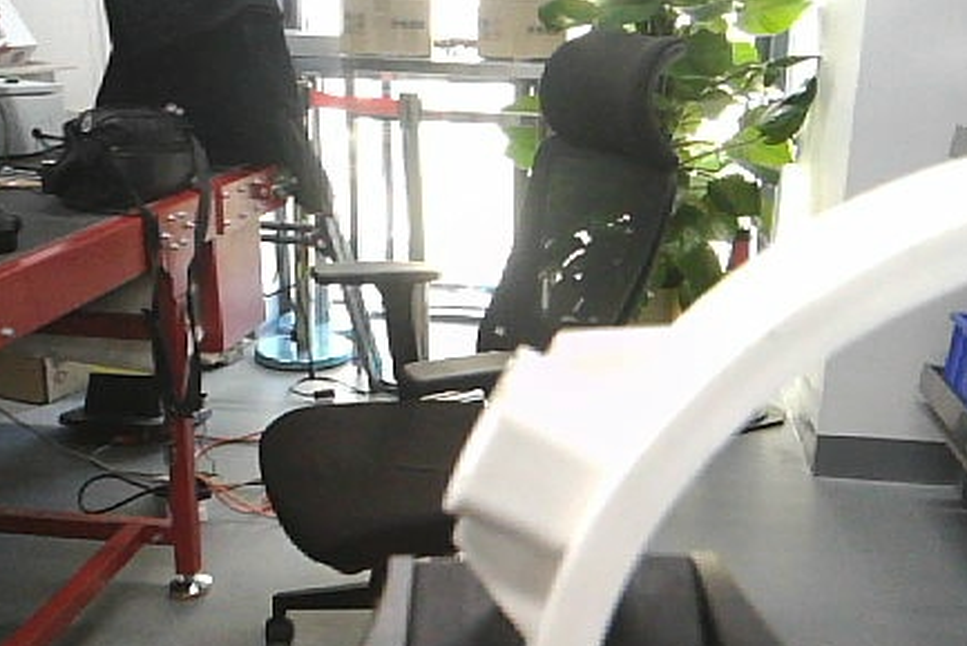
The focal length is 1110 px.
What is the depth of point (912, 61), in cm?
234.0
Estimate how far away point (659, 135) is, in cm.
168.2
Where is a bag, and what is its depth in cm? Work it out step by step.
Location: (121, 159)
Edge pixels: (56, 159), (197, 159)
Size in pixels = 197 − 56 = 141 px
Physical size ≈ 25.1 cm
Depth = focal length × physical size / size in pixels = 1110 × 25.1 / 141 = 197.6 cm
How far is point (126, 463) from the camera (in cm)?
266.4
